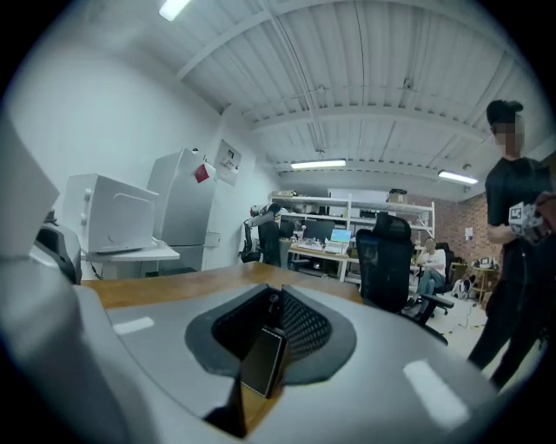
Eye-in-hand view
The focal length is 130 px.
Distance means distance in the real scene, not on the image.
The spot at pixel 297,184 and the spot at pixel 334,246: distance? Approximately 2.42m.
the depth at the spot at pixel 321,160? It's about 2.51m away.
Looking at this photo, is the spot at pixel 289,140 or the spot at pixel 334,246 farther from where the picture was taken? the spot at pixel 289,140
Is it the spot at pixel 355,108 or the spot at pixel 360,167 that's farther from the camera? The spot at pixel 360,167 is more distant.
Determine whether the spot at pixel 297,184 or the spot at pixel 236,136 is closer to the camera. Should be the spot at pixel 236,136.
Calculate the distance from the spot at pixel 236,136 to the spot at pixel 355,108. Around 2.02m.
